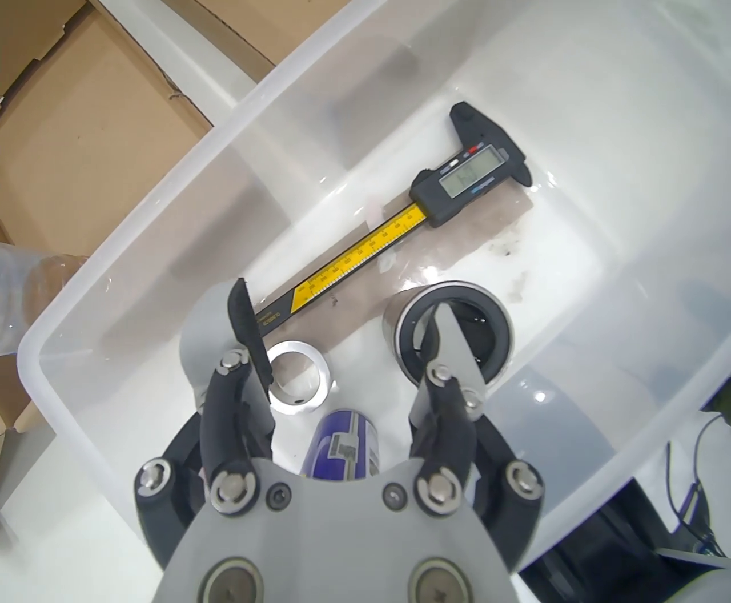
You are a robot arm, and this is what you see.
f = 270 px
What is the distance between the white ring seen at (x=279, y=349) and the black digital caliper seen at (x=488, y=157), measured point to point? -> 18.1 centimeters.
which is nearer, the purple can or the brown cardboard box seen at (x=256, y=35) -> The purple can.
